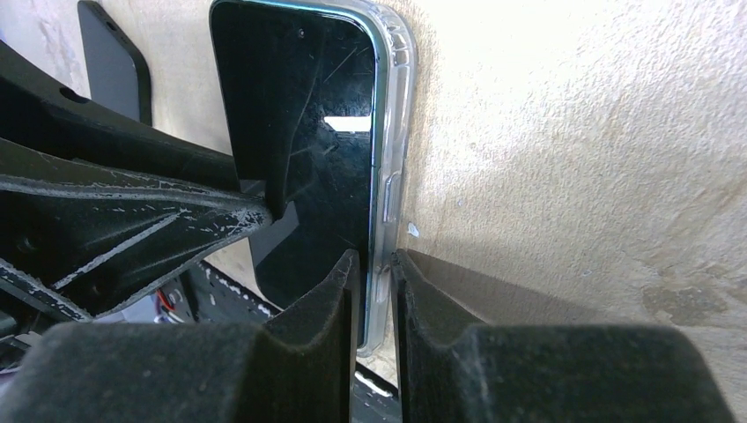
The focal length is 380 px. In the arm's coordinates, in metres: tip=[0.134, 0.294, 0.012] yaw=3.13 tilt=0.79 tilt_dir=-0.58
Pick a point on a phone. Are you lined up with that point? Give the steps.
Phone: at (314, 59)
Going straight down, the gripper lands at: (376, 256)
Gap right in the image ≈ -0.016 m
Gap up in the image ≈ 0.072 m
Image right, in the arm's axes = (cos(yaw), sin(yaw)) = (cos(3.13), sin(3.13)) = (-1.000, 0.012)
Image up, in the arm's axes = (-sin(yaw), cos(yaw)) = (-0.012, -1.000)
Move = gap right × image right + gap up × image up = -0.016 × (-1.000, 0.012) + 0.072 × (-0.012, -1.000) = (0.015, -0.072) m
Goal = tip + move = (0.134, 0.294) + (0.015, -0.072) = (0.149, 0.222) m
Distance to move = √(0.015² + (-0.072)²) = 0.074 m
Lined up (within 0.02 m)? 0.074 ≥ 0.02, so no
